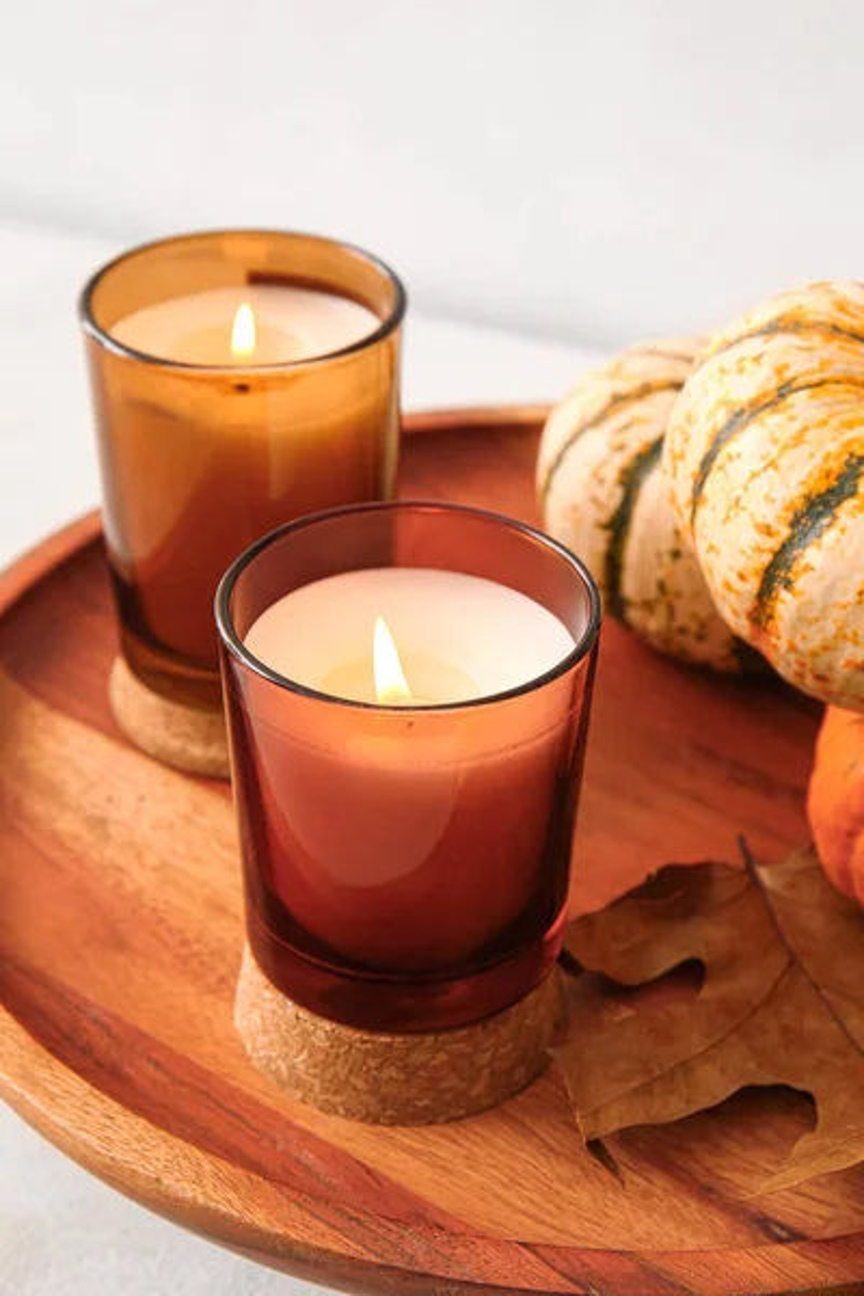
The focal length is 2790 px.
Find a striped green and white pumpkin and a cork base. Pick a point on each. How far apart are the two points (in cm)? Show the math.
Striped green and white pumpkin: pixel (629, 500), depth ≈ 69.3 cm
Cork base: pixel (394, 1059), depth ≈ 55.9 cm
Gap across the image ≈ 13.2 cm
Depth gap = 69.3 − 55.9 = 13.4 cm
Distance = √(gap across the image² + depth gap²) = √(13.2² + 13.4²) = 18.8 cm
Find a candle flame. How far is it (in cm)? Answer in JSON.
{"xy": [387, 668], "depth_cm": 55.1}
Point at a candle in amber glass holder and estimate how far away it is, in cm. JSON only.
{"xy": [407, 793], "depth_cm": 52.2}
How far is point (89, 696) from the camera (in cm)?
69.1
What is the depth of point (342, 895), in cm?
54.0
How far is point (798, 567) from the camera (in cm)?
58.0
